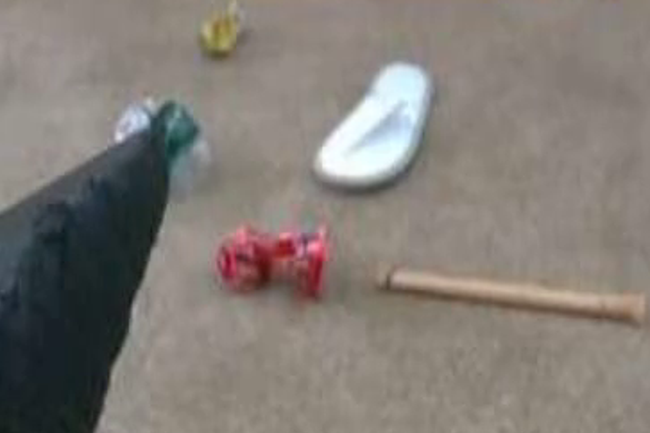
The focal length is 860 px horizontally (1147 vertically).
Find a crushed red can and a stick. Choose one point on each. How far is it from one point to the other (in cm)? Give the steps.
Crushed red can: at (271, 256), depth ≈ 84.7 cm
Stick: at (513, 294), depth ≈ 84.9 cm
Offset in the image plane ≈ 24.0 cm
Depth offset = 84.9 − 84.7 = 0.2 cm
Total distance = √(offset in the image plane² + depth offset²) = √(24.0² + 0.2²) = 24.0 cm
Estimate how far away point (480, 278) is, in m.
0.886
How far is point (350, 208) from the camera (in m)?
0.972
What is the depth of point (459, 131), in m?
1.096
